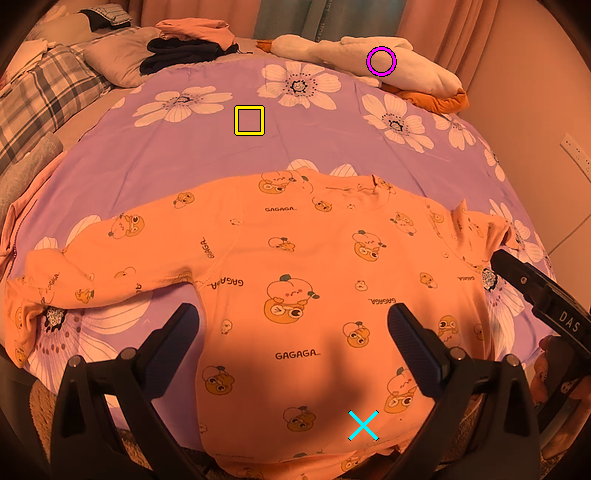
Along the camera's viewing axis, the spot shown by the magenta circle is 524 mm out.
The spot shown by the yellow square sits 394 mm from the camera.
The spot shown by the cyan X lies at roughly 134 mm from the camera.
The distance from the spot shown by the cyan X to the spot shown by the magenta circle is 863 mm.
